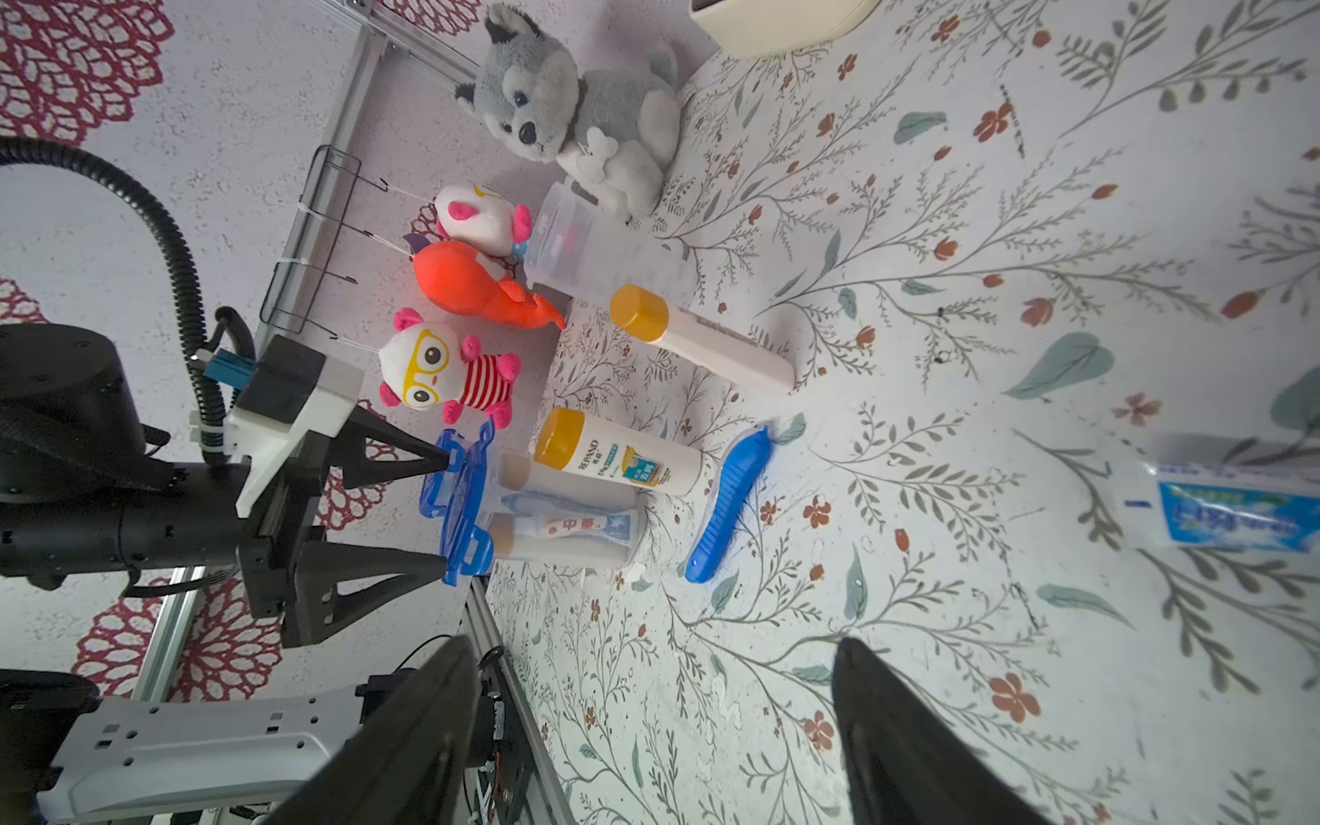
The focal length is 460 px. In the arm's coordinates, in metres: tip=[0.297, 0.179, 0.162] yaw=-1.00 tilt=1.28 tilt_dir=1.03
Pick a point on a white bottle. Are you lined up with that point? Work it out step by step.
White bottle: pixel (662, 324)
Spot straight below the gripper: (1006, 692)
Error right in the picture ≈ -0.061 m
Error up in the picture ≈ 0.153 m
Picture right, in the arm's axes = (cos(yaw), sin(yaw)) = (cos(-1.00), sin(-1.00)) = (0.540, -0.841)
Picture up, in the arm's axes = (-sin(yaw), cos(yaw)) = (0.841, 0.540)
Move = error right × picture right + error up × picture up = -0.061 × (0.540, -0.841) + 0.153 × (0.841, 0.540) = (0.096, 0.134) m
New position = tip + move = (0.297, 0.179) + (0.096, 0.134) = (0.393, 0.313) m
Distance to move = √(0.096² + 0.134²) = 0.165 m
Lined up (within 0.02 m)? 0.165 ≥ 0.02, so no
